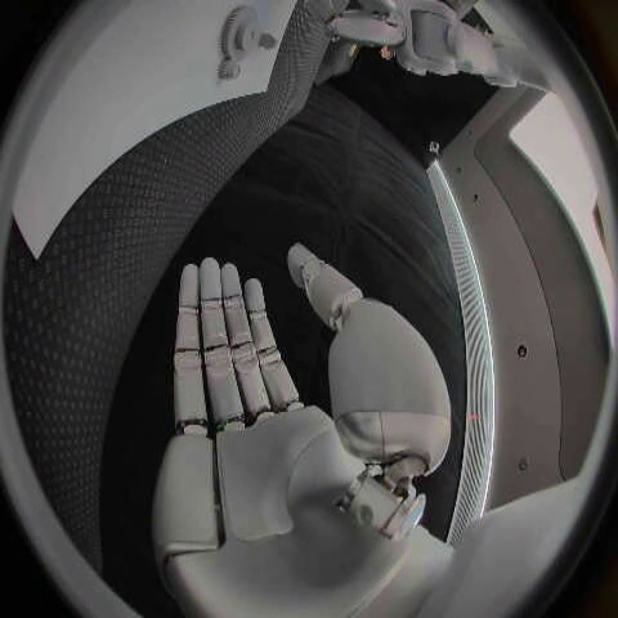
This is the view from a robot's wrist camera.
1. How far away from the viewer does the surface at 381,295 sit? Roughly is fine. Tell me briefly.
Approximately 3 ft.
2. What is the distance between the surface at 341,156 and the surface at 452,240, measured point to point? Roughly is fine. Tell me briefly.
Close to 6 ft.
3. Of the surface at 344,193 and the surface at 336,142, which one is farther from the camera? Tell me briefly.
My answer is the surface at 336,142.
4. i need the depth for the surface at 452,240
Roughly is fine. Tell me briefly.
Somewhere near 6 ft.
5. Which of the surface at 449,281 and the surface at 431,282 is at the front, depth-wise? Tell me briefly.
Closer: the surface at 431,282
6. The surface at 341,156: more than 2 ft from the lens or not?
Yes
